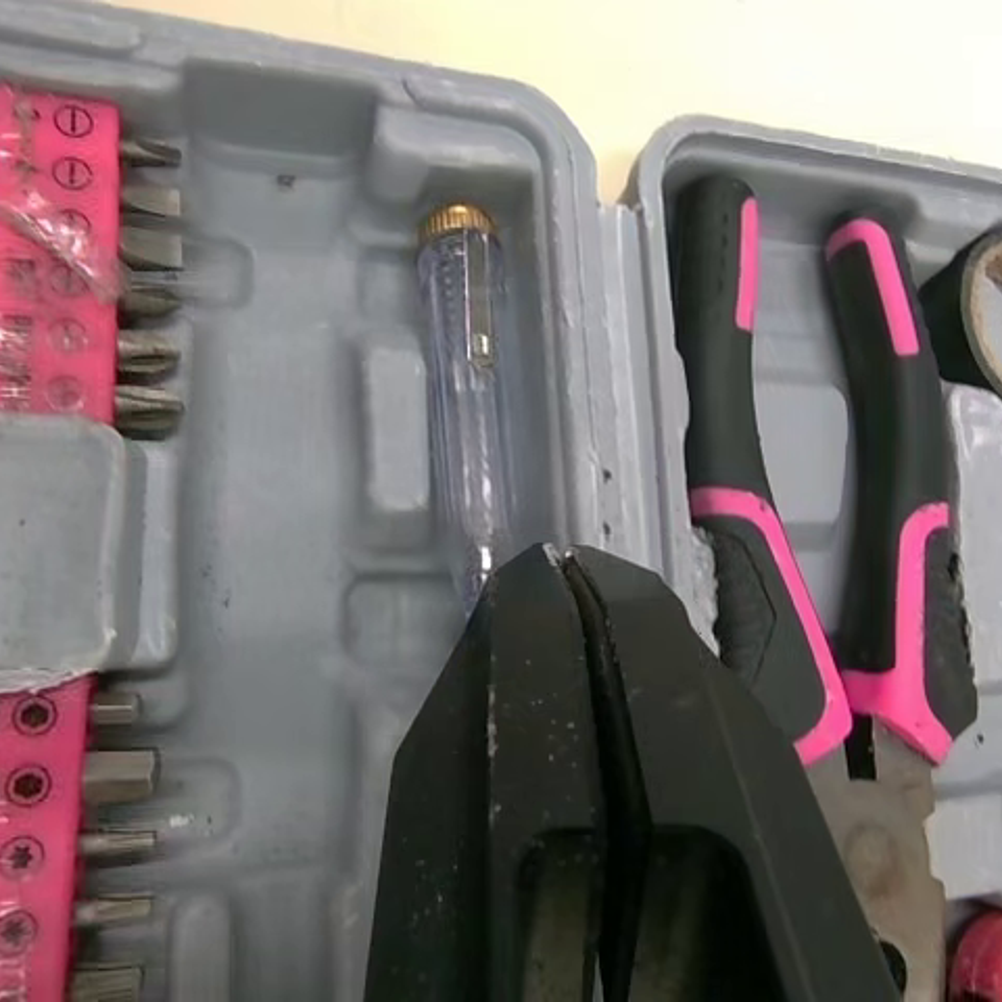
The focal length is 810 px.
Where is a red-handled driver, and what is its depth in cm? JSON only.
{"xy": [904, 658], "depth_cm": 12.9}
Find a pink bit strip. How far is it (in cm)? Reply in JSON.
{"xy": [710, 502], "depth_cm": 12.7}
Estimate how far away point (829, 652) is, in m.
0.125
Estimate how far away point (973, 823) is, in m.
0.133
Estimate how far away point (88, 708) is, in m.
0.098
